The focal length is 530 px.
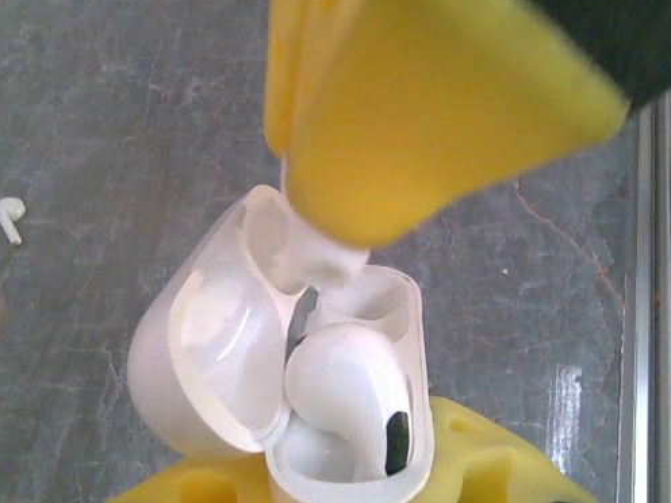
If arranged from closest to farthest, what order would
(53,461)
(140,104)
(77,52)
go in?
1. (53,461)
2. (140,104)
3. (77,52)

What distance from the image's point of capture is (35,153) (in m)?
0.368

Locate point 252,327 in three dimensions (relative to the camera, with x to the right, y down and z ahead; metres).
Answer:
(-0.011, 0.010, 0.072)

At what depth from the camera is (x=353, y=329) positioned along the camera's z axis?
0.219ft

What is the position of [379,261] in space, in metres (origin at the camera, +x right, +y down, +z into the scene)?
(0.028, 0.006, 0.337)

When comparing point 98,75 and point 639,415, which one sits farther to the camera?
point 98,75

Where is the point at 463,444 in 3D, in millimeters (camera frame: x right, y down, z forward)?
(18, 26, 73)

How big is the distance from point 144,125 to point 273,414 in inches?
14.38

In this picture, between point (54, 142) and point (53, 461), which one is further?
point (54, 142)

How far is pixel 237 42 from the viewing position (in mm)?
437

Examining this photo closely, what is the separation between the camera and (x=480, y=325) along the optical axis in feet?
1.040

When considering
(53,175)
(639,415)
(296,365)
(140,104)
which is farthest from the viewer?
(140,104)

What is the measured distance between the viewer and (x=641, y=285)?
1.104ft

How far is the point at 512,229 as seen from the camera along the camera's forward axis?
0.354 metres

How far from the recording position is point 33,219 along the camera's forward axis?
0.340m

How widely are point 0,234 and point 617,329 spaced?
38.7 cm

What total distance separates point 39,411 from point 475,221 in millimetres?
281

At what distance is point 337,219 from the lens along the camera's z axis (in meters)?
0.069

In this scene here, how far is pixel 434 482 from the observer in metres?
0.064

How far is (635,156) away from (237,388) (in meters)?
0.415

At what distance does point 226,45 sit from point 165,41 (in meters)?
0.050

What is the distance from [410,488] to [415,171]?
3.6 centimetres

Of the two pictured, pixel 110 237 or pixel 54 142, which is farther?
pixel 54 142
